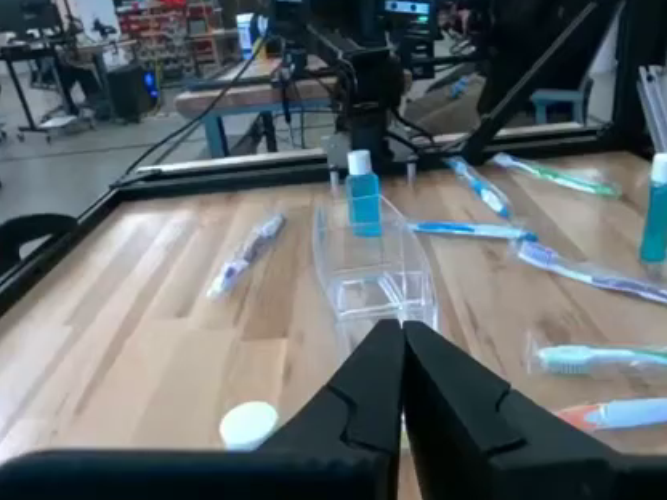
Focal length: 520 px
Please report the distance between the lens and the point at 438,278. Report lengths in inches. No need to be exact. 18
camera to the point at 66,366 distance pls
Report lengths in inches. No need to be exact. 16
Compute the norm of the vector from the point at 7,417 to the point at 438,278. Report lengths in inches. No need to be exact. 14
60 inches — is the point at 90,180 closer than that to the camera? No
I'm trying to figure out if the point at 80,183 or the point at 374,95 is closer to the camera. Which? point at 374,95
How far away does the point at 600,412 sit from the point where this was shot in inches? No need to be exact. 11
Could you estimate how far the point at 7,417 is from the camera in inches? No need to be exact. 14
